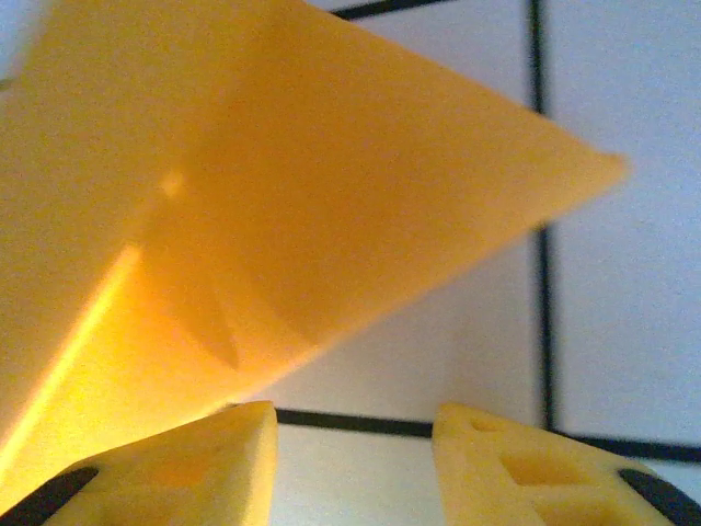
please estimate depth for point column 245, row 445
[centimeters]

around 7.1 centimetres

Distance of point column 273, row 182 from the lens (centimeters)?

around 11.0 centimetres

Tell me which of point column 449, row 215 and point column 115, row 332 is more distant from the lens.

point column 115, row 332

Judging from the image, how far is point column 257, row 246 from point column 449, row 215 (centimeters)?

around 4.8 centimetres

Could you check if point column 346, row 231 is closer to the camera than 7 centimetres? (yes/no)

no

